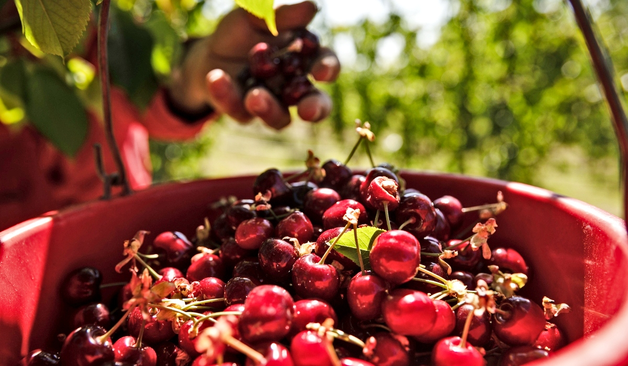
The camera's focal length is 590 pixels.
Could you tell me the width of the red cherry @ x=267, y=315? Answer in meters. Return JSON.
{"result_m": 0.027}
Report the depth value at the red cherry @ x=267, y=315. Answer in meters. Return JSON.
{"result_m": 0.248}
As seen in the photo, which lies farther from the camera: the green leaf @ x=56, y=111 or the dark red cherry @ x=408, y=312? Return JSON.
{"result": "green leaf"}
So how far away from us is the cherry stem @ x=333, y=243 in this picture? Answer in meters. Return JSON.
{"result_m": 0.283}
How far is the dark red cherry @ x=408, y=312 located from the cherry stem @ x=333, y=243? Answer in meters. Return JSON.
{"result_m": 0.050}
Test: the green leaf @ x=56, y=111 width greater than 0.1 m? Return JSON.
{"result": false}
